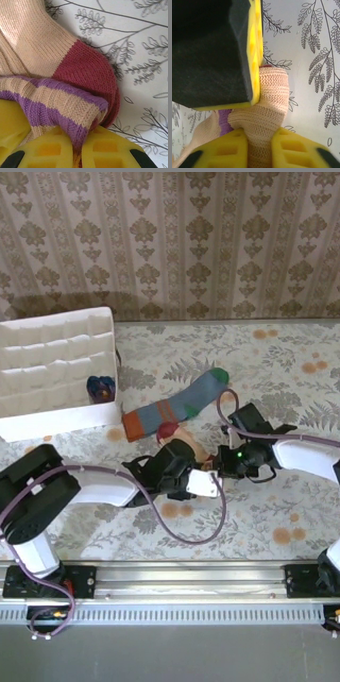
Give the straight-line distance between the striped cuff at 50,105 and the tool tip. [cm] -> 2.6 cm
